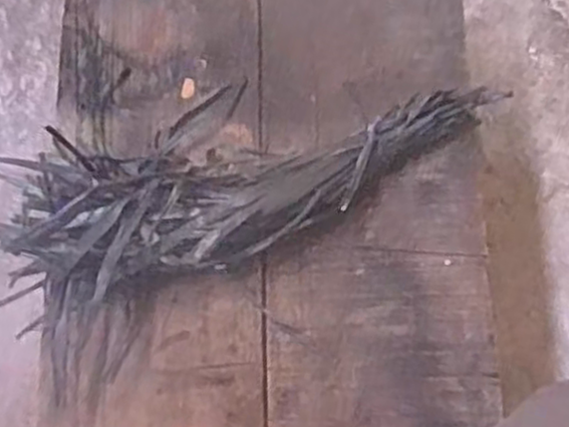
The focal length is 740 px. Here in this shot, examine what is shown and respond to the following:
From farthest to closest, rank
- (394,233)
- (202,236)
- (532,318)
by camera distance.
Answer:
(532,318) > (394,233) > (202,236)

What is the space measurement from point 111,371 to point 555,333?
0.758 m

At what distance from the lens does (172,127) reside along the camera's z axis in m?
0.643

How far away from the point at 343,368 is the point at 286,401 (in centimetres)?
5.2

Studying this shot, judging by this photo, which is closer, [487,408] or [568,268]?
[487,408]

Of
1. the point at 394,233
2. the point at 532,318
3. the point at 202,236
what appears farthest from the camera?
the point at 532,318

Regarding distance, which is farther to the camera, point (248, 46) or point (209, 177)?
point (248, 46)

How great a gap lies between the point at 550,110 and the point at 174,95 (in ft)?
2.537

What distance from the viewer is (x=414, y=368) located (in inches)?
23.11

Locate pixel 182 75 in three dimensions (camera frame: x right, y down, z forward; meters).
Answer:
(-0.090, -0.122, 0.662)

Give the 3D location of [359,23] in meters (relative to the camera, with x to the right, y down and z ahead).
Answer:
(0.067, -0.170, 0.666)

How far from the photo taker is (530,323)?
1.124m

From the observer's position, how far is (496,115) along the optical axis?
3.945 feet

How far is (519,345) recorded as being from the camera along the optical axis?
112.4 cm

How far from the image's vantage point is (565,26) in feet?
3.949

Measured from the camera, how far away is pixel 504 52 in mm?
1234

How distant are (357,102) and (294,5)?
0.113 meters

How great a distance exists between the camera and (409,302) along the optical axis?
0.599 metres

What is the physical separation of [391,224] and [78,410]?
29.1cm

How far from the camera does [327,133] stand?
0.634m

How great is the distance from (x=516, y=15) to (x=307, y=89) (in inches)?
28.54

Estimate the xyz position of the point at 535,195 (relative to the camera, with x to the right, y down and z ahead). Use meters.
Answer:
(0.399, -0.029, 1.178)

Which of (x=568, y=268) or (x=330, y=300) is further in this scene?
(x=568, y=268)
